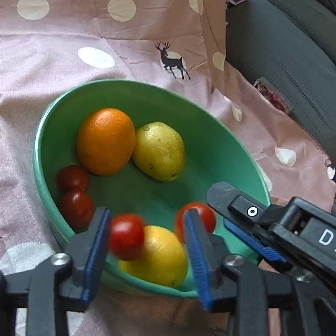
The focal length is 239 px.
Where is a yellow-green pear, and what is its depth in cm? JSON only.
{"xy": [159, 151], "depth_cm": 23.2}
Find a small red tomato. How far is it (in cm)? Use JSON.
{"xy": [125, 236], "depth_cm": 13.6}
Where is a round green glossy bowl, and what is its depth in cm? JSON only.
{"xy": [227, 149], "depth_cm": 24.8}
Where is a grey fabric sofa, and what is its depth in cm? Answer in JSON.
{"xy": [325, 63], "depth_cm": 56.9}
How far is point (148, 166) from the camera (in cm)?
23.7
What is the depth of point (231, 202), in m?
0.126
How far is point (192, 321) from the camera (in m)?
0.159
